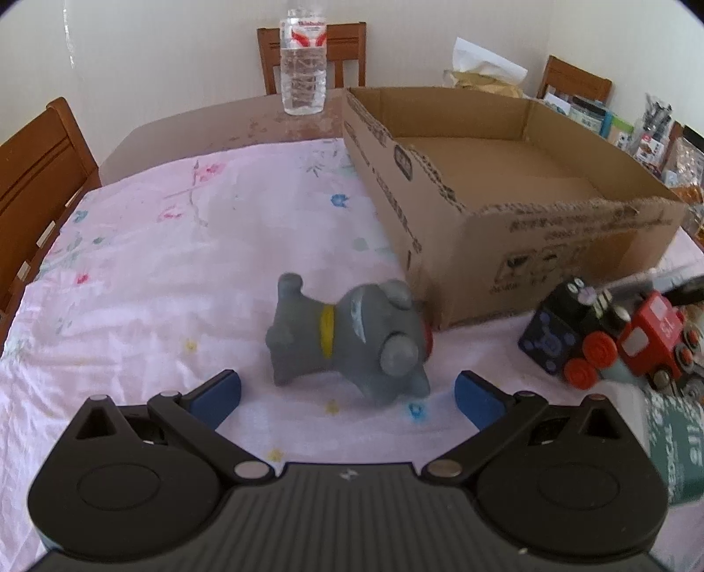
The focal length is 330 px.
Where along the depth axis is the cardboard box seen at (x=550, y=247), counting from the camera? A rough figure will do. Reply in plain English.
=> Looking through the camera, the cardboard box seen at (x=550, y=247) is about 0.14m away.
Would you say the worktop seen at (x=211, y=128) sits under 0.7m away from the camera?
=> Yes.
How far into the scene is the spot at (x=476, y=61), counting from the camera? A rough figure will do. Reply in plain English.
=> The depth of the spot at (x=476, y=61) is 0.41m.
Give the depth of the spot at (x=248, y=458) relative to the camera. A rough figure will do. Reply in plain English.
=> Measured from the camera, the spot at (x=248, y=458) is 0.06m away.
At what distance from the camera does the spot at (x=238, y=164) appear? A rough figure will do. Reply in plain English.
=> The spot at (x=238, y=164) sits 0.29m from the camera.
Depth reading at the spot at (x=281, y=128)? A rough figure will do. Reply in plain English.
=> Relative to the camera, the spot at (x=281, y=128) sits at a depth of 0.38m.
